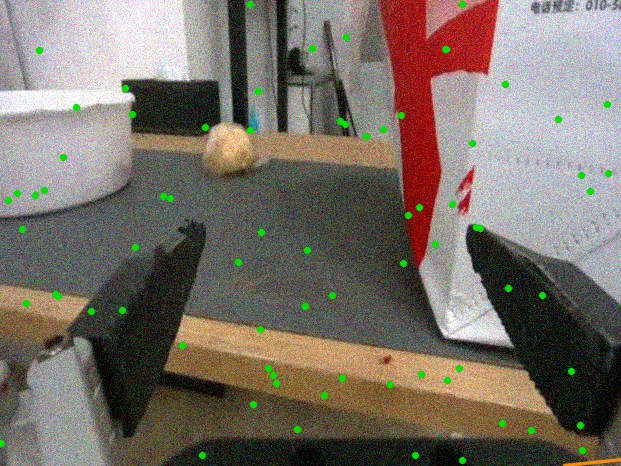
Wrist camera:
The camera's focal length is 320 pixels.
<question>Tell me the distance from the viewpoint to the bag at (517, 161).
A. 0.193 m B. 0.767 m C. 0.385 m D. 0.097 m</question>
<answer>A. 0.193 m</answer>
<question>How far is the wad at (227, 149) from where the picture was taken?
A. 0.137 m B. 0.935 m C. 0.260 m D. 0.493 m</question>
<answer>D. 0.493 m</answer>
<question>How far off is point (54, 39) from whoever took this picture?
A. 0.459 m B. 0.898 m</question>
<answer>B. 0.898 m</answer>
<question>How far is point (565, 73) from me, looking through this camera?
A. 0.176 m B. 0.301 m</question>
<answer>A. 0.176 m</answer>
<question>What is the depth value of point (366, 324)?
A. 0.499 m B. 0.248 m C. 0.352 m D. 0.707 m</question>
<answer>B. 0.248 m</answer>
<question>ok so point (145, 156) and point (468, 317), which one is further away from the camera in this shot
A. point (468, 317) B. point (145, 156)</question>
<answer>B. point (145, 156)</answer>
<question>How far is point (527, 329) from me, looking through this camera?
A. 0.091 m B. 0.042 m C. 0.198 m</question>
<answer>A. 0.091 m</answer>
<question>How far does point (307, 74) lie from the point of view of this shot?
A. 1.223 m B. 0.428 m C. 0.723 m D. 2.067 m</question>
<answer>D. 2.067 m</answer>
